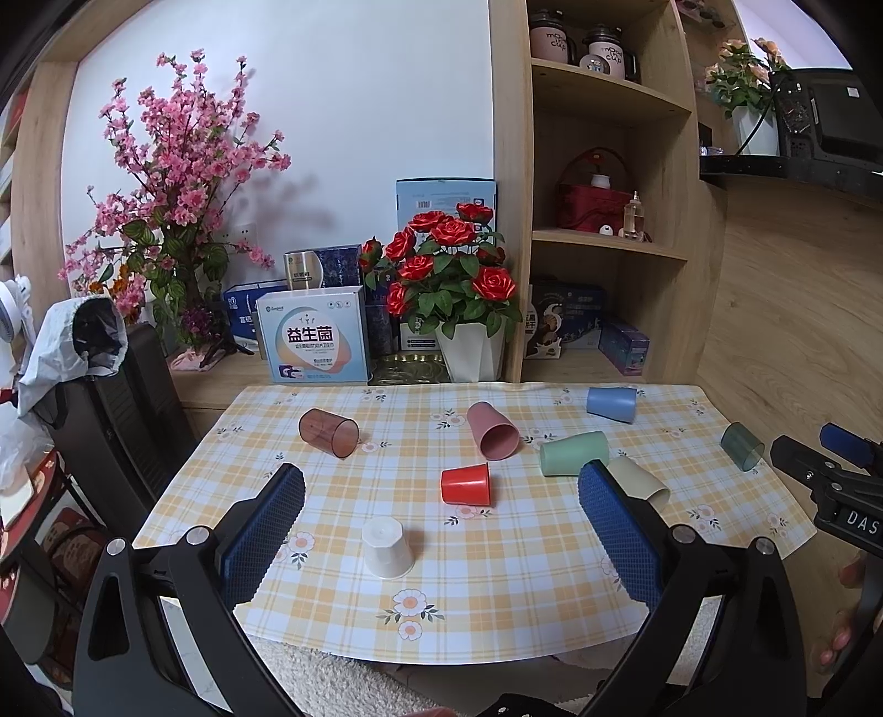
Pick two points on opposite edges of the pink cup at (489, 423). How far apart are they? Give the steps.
True span ≈ 11.1 cm
Endpoints: (478, 402), (507, 456)
Span in pixels = √((507 − 478)² + (456 − 402)²) = 61 px
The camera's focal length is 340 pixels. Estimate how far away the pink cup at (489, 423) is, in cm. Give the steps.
Depth = focal length × true span / span in pixels = 340 × 11.1 / 61 = 61.9 cm
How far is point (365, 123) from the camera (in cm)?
80.4
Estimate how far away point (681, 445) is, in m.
0.549
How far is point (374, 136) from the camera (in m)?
0.824
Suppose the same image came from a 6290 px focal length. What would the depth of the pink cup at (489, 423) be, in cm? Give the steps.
Depth = focal length × true span / span in pixels = 6290 × 11.1 / 61 = 1144.6 cm
